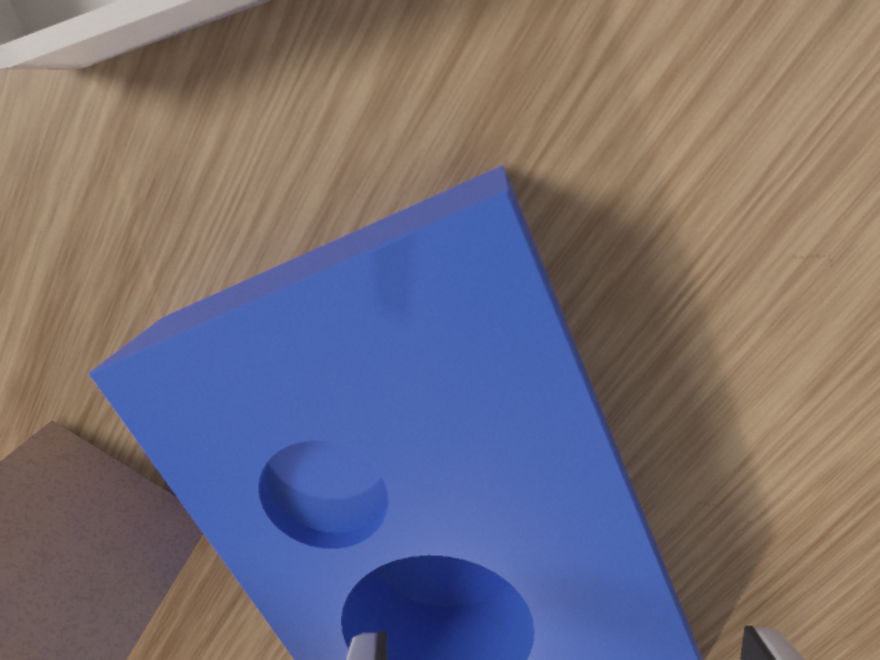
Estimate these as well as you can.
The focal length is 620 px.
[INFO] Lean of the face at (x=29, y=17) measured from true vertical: 90 deg
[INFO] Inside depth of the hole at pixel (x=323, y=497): 0.6 cm
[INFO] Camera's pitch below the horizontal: 67 deg
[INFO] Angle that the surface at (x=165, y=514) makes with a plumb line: 0 deg
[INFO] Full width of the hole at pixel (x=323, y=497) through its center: 3.1 cm
